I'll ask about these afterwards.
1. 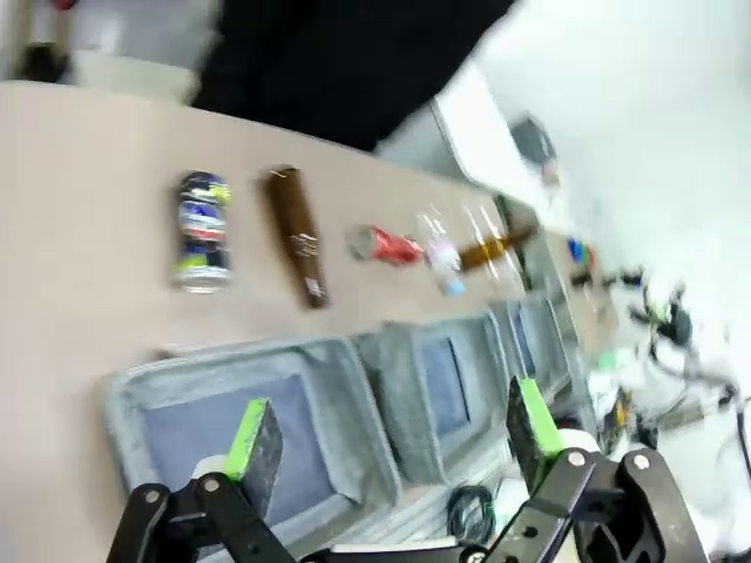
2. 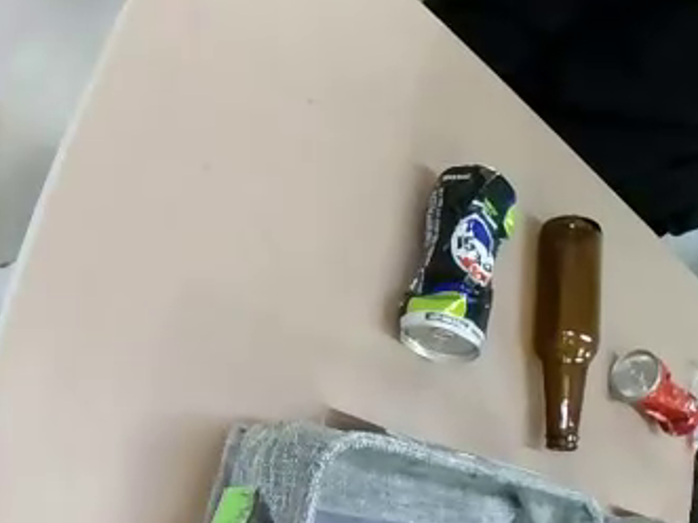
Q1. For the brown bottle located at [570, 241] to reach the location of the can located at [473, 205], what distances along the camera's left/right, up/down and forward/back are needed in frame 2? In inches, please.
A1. left by 3 inches / up by 1 inch / back by 4 inches

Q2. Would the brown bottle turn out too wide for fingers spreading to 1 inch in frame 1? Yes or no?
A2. yes

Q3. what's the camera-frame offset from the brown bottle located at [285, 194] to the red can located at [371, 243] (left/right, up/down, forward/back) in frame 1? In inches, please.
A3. right by 4 inches / down by 2 inches / forward by 4 inches

